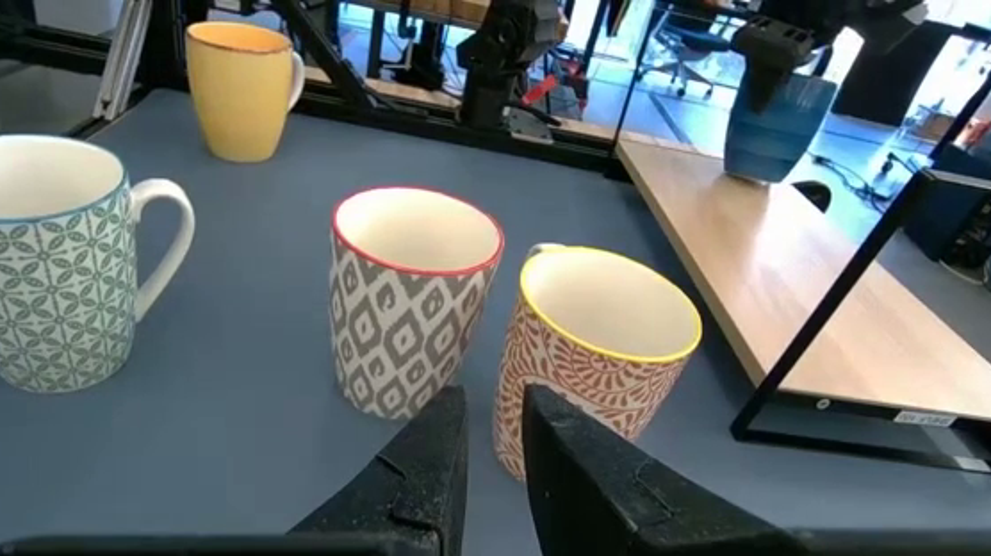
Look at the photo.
(1) For the yellow-rimmed patterned mug @ (599, 300) to stay on its side of the gripper but get farther away, must it move right or left in the camera's view? Return JSON.
Solution: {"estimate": "right"}
(2) If this photo were printed on thin paper and held up to a light, would the red-rimmed patterned mug @ (416, 241) look to the left or right of the handle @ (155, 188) when seen from the front? Return JSON.
Solution: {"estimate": "right"}
(3) If x-coordinates increased from the right edge toward the left edge, would the yellow-rimmed patterned mug @ (599, 300) have a higher x-coordinate than the red-rimmed patterned mug @ (416, 241)? Return JSON.
Solution: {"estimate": "no"}
(4) Using the usual image convention with the origin at the top-left corner, which has a greater row index: the yellow-rimmed patterned mug @ (599, 300) or the handle? Return JSON.
Solution: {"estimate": "the yellow-rimmed patterned mug"}
